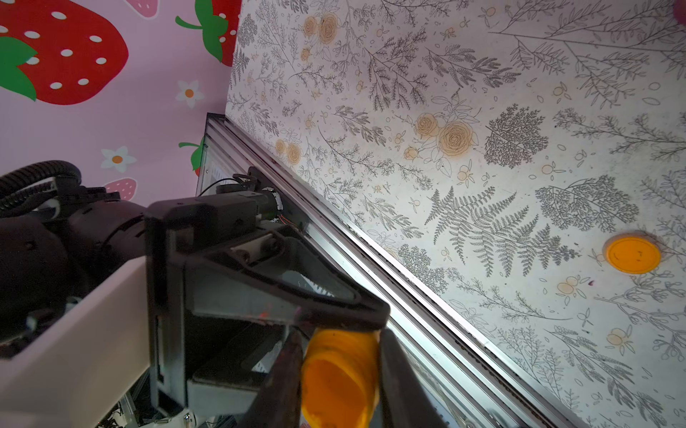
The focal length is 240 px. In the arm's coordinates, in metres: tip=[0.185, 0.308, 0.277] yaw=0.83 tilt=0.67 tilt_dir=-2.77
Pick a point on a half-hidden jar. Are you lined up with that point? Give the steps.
Half-hidden jar: pixel (339, 378)
Spot straight below the gripper: (340, 346)
Error right in the image ≈ 0.009 m
Error up in the image ≈ 0.002 m
Image right, in the arm's axes = (cos(yaw), sin(yaw)) = (cos(0.83), sin(0.83)) = (0.675, 0.738)
Image up, in the arm's axes = (-sin(yaw), cos(yaw)) = (-0.738, 0.675)
Move = error right · image right + error up · image up = 0.009 · (0.675, 0.738) + 0.002 · (-0.738, 0.675) = (0.005, 0.008) m
New position = tip + move = (0.185, 0.308) + (0.005, 0.008) = (0.190, 0.316) m
Distance to move = √(0.005² + 0.008²) = 0.009 m
Lined up (within 0.02 m)? 0.009 < 0.02, so yes
